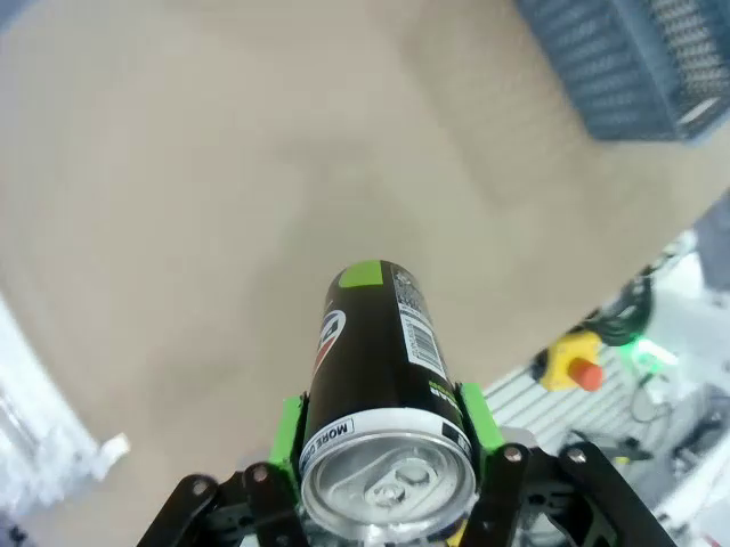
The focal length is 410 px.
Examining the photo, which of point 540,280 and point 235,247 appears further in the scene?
point 540,280

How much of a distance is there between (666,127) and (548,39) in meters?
0.147

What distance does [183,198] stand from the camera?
1.023 feet

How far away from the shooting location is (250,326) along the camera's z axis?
344mm

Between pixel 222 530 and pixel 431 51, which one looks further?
pixel 431 51

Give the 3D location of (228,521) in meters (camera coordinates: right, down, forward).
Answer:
(-0.039, 0.061, 0.094)

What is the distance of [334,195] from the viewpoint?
33.6cm

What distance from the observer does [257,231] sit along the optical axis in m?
0.330

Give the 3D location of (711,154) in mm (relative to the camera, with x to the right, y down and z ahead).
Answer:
(464, -193, 407)

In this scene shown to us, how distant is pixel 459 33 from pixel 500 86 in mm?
63

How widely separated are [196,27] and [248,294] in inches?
9.55

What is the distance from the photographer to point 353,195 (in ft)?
1.110

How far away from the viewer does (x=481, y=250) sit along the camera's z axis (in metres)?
0.369

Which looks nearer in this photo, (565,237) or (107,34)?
(107,34)

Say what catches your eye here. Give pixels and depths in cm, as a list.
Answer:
- can (376, 365): 12.8 cm

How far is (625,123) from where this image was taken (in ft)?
1.025

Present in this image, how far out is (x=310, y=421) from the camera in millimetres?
120

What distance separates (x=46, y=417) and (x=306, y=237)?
331mm
